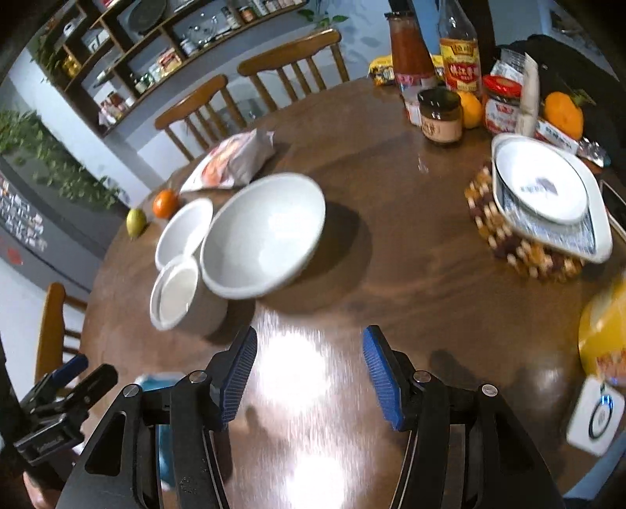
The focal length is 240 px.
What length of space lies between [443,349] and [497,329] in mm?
53

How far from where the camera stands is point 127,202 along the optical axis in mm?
1193

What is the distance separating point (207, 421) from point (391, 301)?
0.177 meters

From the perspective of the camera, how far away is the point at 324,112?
41.8 centimetres

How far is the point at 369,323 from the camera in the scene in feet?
0.659

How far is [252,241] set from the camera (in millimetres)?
278

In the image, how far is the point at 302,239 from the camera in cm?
26.0

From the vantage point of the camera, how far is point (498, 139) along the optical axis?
172 millimetres

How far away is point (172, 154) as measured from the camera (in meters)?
1.218

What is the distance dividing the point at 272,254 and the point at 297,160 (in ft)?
0.587

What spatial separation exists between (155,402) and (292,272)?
0.455ft

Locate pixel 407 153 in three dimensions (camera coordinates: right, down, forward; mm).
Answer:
(129, -154, 281)

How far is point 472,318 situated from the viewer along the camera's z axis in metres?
0.167

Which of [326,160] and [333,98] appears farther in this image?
[333,98]

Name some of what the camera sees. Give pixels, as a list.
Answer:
- yellow package (603,337)
- beaded trivet (520,251)

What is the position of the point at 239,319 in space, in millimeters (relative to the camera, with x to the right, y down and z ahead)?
(-78, 57, 253)

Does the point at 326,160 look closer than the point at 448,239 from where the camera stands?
No

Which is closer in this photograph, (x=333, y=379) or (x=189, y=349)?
(x=333, y=379)
